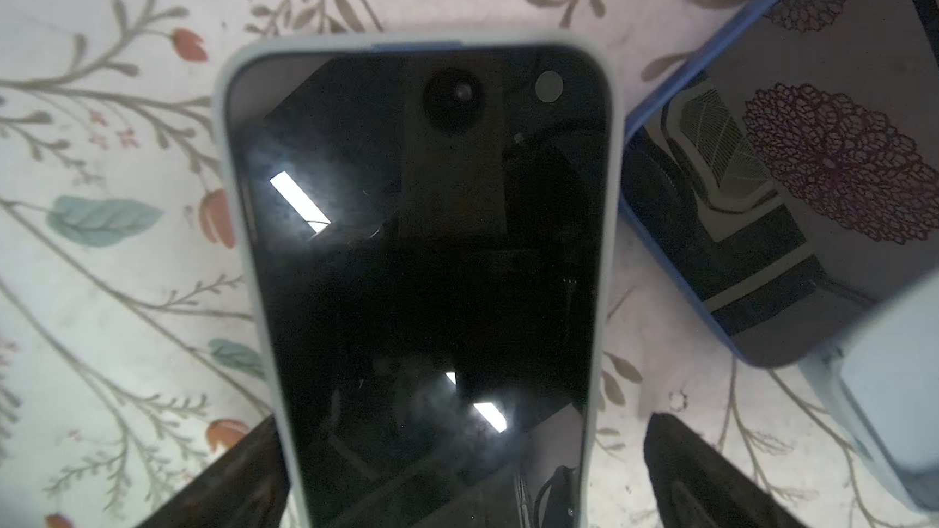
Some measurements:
how far is the cased phone seen at (x=421, y=269) off the gripper line vertically in the hand cam
(Unit: cm) Roughly is fine. Count down as positive.
-5

Determine the left-right offset of the cased phone seen at (x=421, y=269) from the fingertips. (Unit: cm) Roughly is fine. Positive means right.
-1

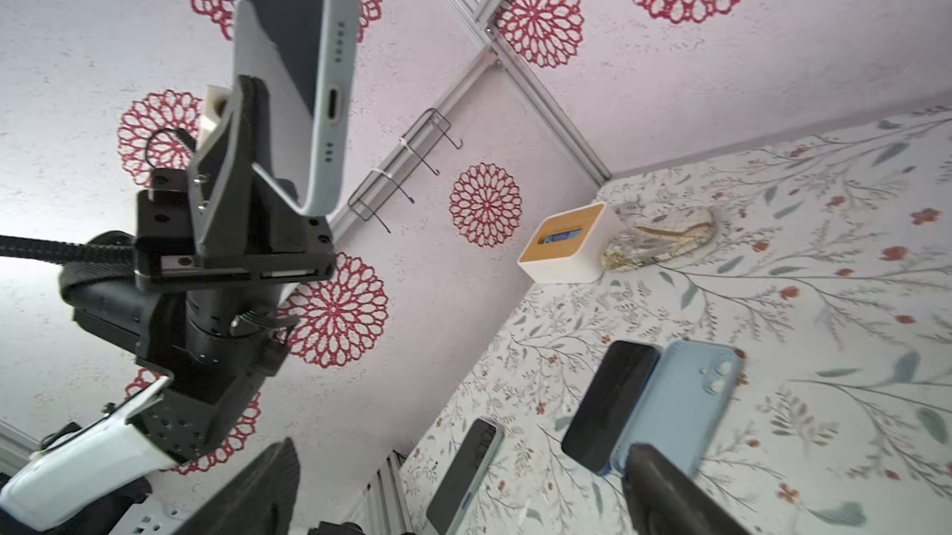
how far is the pale grey phone case seen at (x=334, y=110) off the gripper line vertically in the hand cam
(Unit: cm) Roughly is fine. Count down as positive.
-8

Determine the left-right offset of the pale grey phone case seen at (x=334, y=110) from the fingertips. (Unit: cm) Roughly is fine. Use signs: + is right.
-4

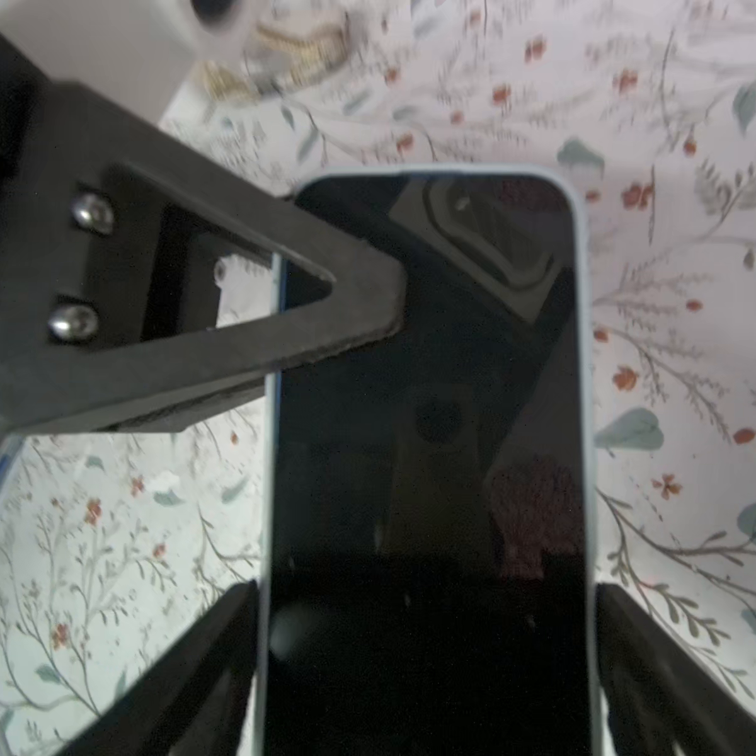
how far is the phone seen at (x=428, y=426) off the gripper line vertically in the hand cam
(Unit: cm) Roughly is fine. Use signs: + is down.
-3

